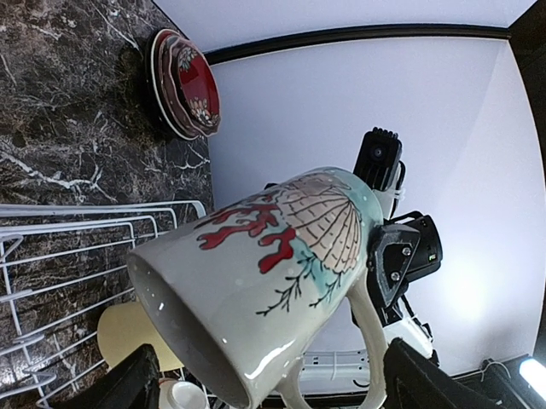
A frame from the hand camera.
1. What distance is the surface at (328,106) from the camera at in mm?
~714 mm
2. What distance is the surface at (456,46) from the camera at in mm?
~635 mm
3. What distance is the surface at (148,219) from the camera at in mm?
~418 mm
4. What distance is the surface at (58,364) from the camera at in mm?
~208 mm
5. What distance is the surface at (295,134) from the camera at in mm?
~731 mm
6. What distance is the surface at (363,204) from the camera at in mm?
~160 mm
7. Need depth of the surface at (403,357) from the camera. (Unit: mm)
~78 mm
